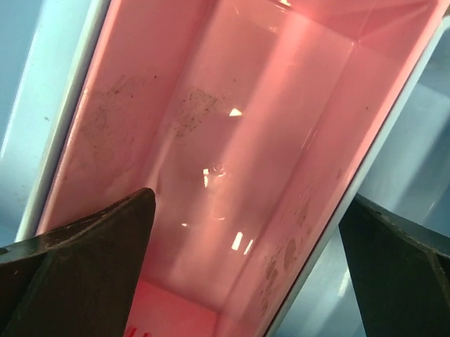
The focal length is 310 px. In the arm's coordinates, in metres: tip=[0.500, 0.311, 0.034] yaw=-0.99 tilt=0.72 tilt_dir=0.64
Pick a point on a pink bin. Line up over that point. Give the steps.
Pink bin: at (198, 118)
Spot straight below the gripper: (245, 187)
Gap right in the image ≈ -0.023 m
Gap up in the image ≈ 0.036 m
Image right, in the arm's axes = (cos(yaw), sin(yaw)) = (cos(-0.99), sin(-0.99)) = (0.549, -0.836)
Image up, in the arm's axes = (-sin(yaw), cos(yaw)) = (0.836, 0.549)
Move = gap right × image right + gap up × image up = -0.023 × (0.549, -0.836) + 0.036 × (0.836, 0.549) = (0.017, 0.039) m
Target = tip + move = (0.500, 0.311) + (0.017, 0.039) = (0.517, 0.350) m
Distance to move = √(0.017² + 0.039²) = 0.043 m
Lined up to begin with (within 0.02 m)? 0.043 ≥ 0.02, so no
